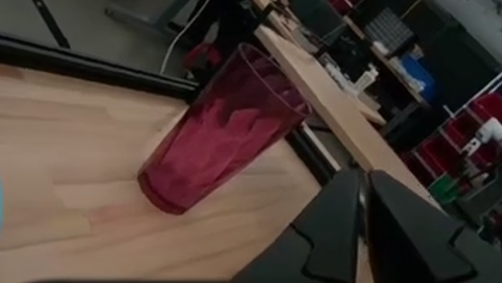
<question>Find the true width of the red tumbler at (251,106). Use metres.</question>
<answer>around 0.074 metres</answer>
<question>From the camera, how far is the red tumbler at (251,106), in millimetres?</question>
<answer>around 388 millimetres</answer>
